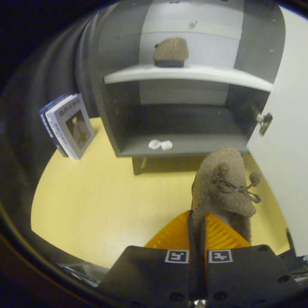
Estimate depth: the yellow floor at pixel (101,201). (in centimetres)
39.0 centimetres
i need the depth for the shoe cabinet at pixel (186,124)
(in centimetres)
43.1 centimetres
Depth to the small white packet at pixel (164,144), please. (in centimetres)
35.8 centimetres
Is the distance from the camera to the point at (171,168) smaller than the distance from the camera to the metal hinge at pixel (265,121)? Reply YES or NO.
NO
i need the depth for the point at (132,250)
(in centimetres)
6.7 centimetres
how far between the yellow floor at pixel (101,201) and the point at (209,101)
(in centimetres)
62.2 centimetres
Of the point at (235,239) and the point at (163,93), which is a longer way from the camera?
The point at (163,93)
